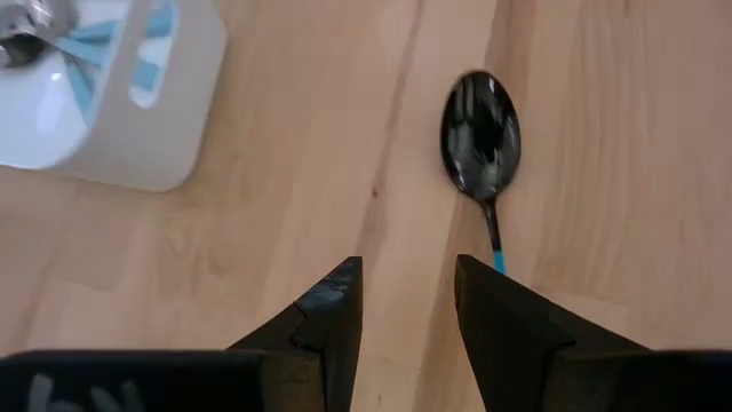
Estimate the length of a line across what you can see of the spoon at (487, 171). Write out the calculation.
Physical size: about 3.5 cm
Endpoints: (446, 171), (515, 171)
Size in the image = 515 - 446 = 69 px
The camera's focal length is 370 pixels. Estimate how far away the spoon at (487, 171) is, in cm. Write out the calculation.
Depth = focal length * physical size / size in the image = 370 * 3.5 / 69 = 18.8 cm
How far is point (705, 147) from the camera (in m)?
0.193
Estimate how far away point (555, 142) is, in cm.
20.2
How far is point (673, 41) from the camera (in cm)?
20.4
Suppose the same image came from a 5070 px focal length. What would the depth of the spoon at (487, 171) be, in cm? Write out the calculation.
Depth = focal length * physical size / size in the image = 5070 * 3.5 / 69 = 257.2 cm
